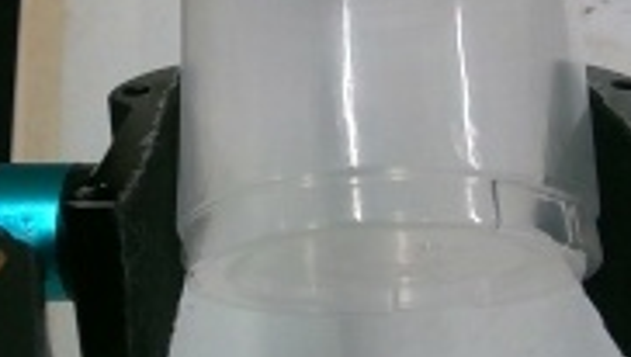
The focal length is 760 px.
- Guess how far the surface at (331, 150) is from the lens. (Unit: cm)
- 7.0 centimetres.
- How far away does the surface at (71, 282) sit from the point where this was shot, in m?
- 0.074 metres.
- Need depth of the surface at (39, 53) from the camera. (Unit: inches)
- 8.0 inches.
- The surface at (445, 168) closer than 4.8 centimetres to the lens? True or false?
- False.
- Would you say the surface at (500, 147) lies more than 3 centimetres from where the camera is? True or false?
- True.
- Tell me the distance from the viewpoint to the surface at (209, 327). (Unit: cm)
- 17.7 centimetres.
